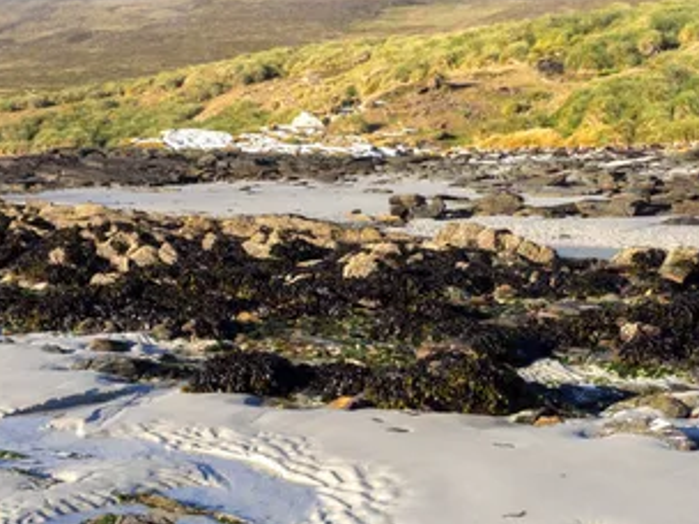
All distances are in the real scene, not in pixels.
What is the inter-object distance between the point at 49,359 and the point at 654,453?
198 inches

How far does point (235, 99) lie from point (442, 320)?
4016 cm

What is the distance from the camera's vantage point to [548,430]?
7.73 m

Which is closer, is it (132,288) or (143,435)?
(143,435)

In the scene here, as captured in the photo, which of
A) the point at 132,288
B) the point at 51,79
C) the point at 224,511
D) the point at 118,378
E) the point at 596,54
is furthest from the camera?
the point at 51,79

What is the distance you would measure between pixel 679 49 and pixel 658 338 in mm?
34992

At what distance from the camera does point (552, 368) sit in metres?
9.86

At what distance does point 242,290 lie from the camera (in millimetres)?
13549

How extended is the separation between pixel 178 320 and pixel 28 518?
542 cm

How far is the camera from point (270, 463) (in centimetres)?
728

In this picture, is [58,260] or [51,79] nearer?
[58,260]

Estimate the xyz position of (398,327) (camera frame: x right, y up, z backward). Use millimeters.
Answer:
(444, -585, -11331)

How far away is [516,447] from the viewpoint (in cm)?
730

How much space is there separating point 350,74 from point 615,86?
14602 mm

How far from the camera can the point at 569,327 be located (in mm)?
10883

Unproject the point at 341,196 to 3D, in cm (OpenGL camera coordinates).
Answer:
(-15, 128, -2469)

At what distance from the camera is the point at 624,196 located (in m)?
20.4

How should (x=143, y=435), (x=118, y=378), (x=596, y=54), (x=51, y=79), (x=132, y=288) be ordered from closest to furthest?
1. (x=143, y=435)
2. (x=118, y=378)
3. (x=132, y=288)
4. (x=596, y=54)
5. (x=51, y=79)

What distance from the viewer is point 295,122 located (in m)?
41.9

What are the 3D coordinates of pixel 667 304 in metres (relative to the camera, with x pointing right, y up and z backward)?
(2.94, -0.39, -11.54)

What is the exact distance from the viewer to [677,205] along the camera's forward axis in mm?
19771

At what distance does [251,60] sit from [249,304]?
47583 millimetres
